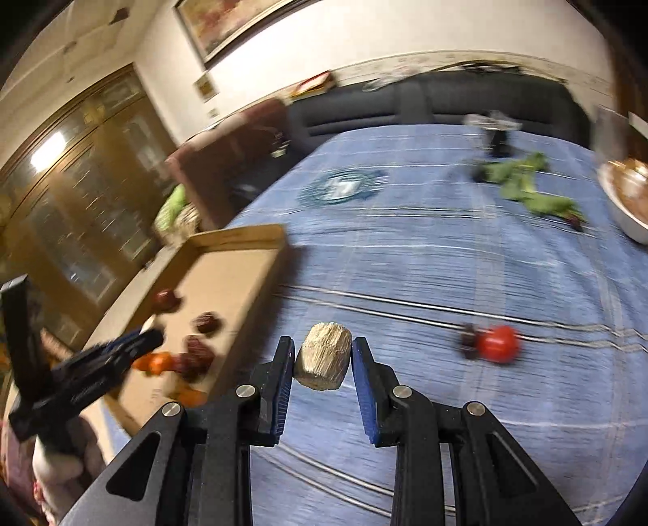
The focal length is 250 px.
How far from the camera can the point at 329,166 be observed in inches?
19.34

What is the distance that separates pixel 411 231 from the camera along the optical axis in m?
0.277

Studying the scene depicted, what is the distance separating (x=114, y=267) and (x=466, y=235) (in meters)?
3.531

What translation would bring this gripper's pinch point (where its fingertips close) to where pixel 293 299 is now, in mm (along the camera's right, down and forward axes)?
(-30, -15, 140)

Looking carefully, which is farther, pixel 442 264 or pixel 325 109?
pixel 325 109

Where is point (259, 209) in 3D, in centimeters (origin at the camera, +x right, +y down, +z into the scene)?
(-11.4, -13.2, 44.9)

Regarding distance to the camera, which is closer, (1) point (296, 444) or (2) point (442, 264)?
(1) point (296, 444)

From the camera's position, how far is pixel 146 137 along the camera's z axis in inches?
90.29

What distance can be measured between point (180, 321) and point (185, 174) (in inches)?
51.47

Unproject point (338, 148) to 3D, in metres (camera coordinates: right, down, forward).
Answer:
(0.045, -0.316, 0.543)

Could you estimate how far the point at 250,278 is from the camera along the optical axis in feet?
1.023

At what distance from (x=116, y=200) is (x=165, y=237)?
99.9cm

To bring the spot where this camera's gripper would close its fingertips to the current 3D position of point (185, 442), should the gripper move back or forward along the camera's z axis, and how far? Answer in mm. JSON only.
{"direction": "back", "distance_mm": 72}

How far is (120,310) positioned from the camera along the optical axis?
85.12 inches

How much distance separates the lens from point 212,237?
0.368 m

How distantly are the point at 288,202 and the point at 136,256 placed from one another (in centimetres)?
319.3

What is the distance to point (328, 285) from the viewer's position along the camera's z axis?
0.267 m

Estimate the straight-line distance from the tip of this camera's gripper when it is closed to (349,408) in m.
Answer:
0.078

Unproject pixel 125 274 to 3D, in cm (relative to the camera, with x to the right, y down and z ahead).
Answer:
(-252.8, -6.6, 250.6)

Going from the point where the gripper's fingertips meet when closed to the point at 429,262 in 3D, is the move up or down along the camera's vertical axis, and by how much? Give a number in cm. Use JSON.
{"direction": "up", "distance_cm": 5.3}

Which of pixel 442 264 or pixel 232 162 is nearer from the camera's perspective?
pixel 442 264

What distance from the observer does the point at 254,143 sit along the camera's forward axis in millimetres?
1477

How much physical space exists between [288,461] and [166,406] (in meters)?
0.134

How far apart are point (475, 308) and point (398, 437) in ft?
0.549

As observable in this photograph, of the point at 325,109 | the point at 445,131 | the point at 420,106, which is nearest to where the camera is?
the point at 445,131

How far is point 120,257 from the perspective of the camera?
2.444 metres

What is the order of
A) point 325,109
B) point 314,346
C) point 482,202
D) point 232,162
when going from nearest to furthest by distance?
point 314,346 < point 482,202 < point 325,109 < point 232,162
